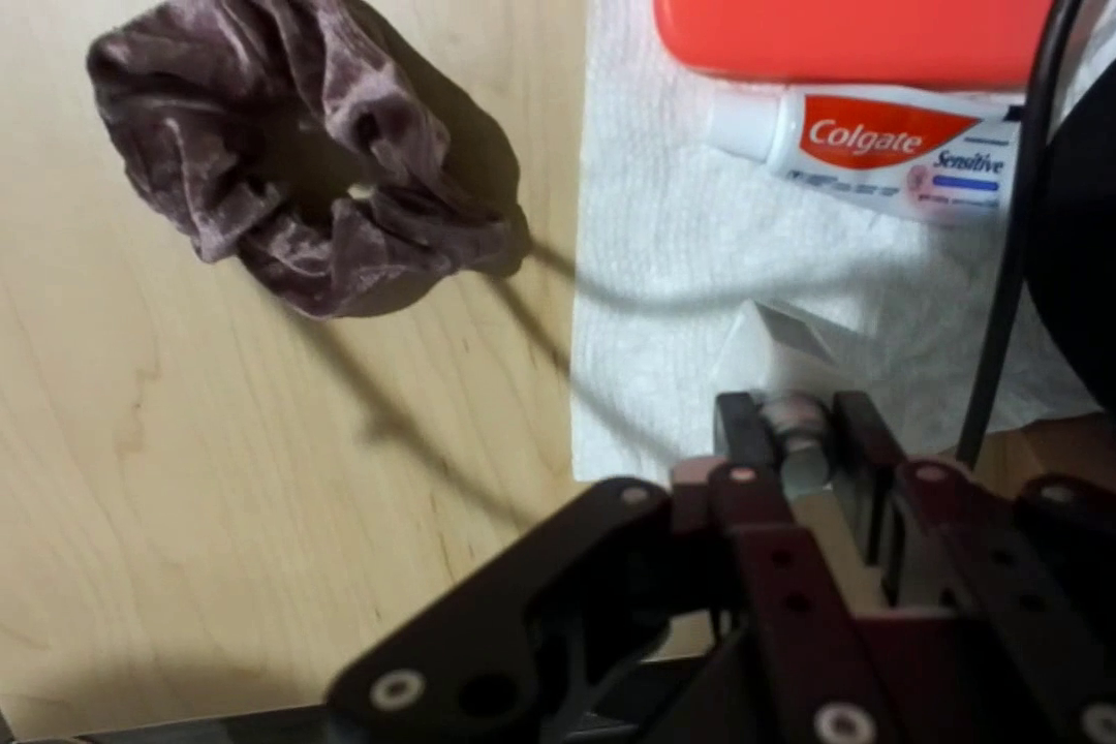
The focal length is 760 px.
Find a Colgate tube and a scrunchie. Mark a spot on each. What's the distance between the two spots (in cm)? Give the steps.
Colgate tube: pixel (886, 150), depth: about 21.4 cm
Scrunchie: pixel (307, 156), depth: about 22.6 cm
Difference across the image: about 16.9 cm
Depth difference = 22.6 - 21.4 = 1.2 cm
Distance = sqrt(difference across the image^2 + depth difference^2) = sqrt(16.9^2 + 1.2^2) = 16.9 cm
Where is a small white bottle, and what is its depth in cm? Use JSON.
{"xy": [776, 357], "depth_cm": 17.4}
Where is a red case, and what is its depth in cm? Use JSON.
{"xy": [854, 40], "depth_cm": 20.1}
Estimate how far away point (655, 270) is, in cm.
23.8
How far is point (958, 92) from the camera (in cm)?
21.3
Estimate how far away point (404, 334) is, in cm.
24.4
